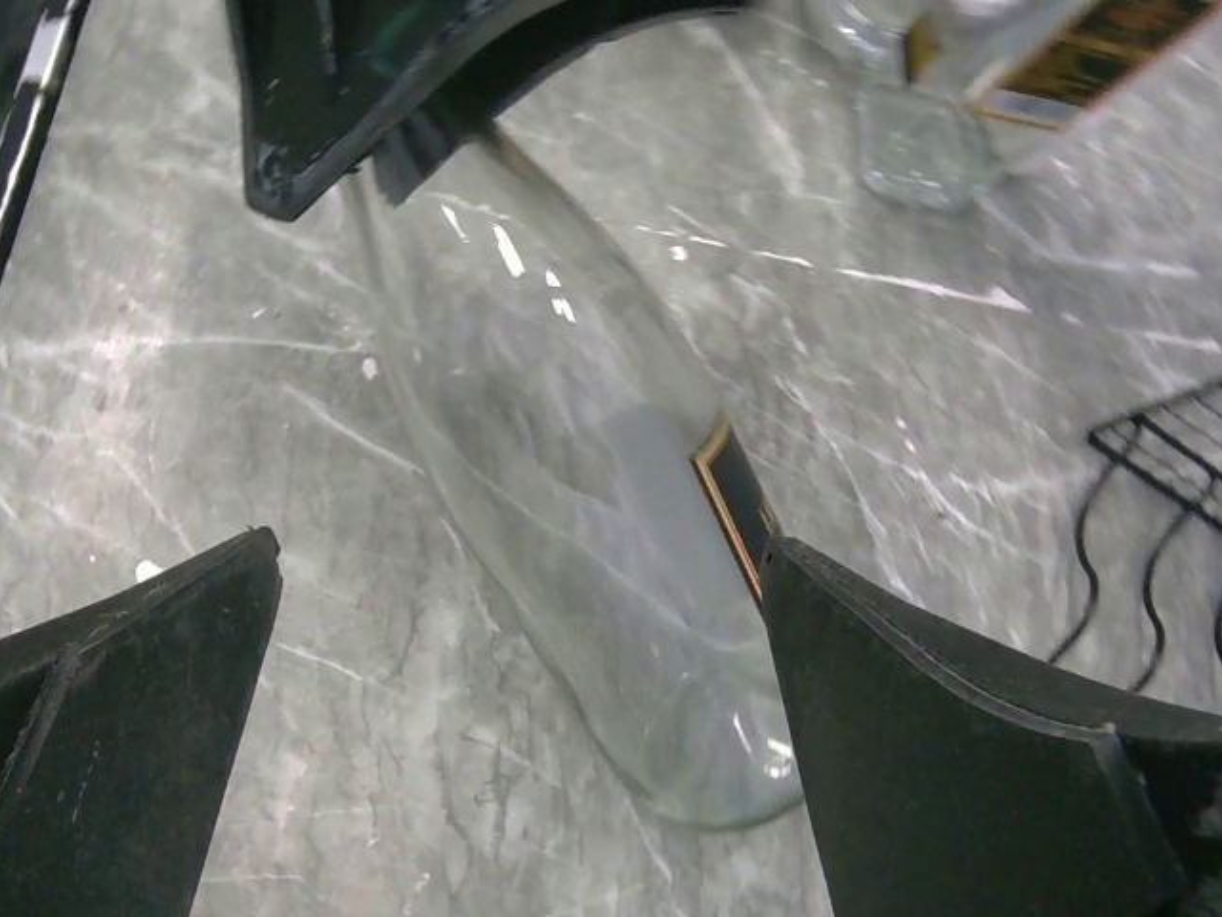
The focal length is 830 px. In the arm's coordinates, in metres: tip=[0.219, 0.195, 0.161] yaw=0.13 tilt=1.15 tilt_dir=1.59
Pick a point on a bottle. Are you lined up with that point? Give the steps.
Bottle: pixel (1011, 67)
Spot straight below the gripper: (434, 619)
Offset right in the image ≈ 0.201 m
Offset up in the image ≈ 0.200 m
Image right, in the arm's axes = (cos(yaw), sin(yaw)) = (cos(0.13), sin(0.13)) = (0.992, 0.130)
Image up, in the arm's axes = (-sin(yaw), cos(yaw)) = (-0.130, 0.992)
Move = offset right × image right + offset up × image up = 0.201 × (0.992, 0.130) + 0.200 × (-0.130, 0.992) = (0.173, 0.225) m
Goal = tip + move = (0.219, 0.195) + (0.173, 0.225) = (0.392, 0.420) m
Distance to move = √(0.173² + 0.225²) = 0.284 m
Lined up (within 0.02 m)? 0.284 ≥ 0.02, so no
